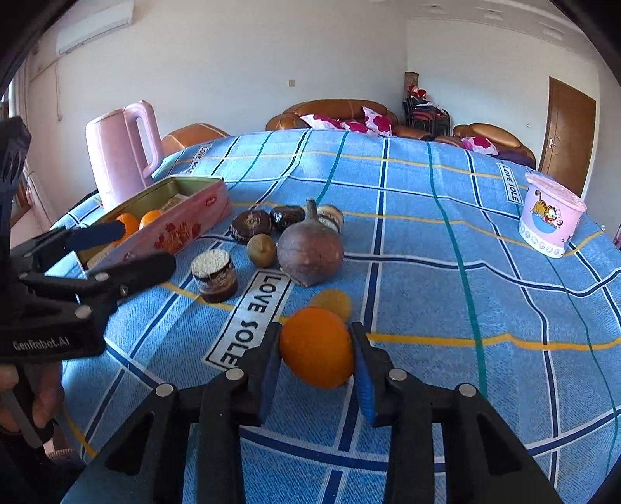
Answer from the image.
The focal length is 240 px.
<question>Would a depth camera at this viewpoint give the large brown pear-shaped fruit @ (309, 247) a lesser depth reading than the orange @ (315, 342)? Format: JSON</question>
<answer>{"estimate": "no"}</answer>
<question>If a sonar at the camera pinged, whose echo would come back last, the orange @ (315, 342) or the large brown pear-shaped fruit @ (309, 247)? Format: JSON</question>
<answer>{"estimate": "the large brown pear-shaped fruit"}</answer>
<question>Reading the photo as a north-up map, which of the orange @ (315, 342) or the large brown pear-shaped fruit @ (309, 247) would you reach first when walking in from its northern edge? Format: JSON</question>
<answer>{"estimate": "the large brown pear-shaped fruit"}</answer>
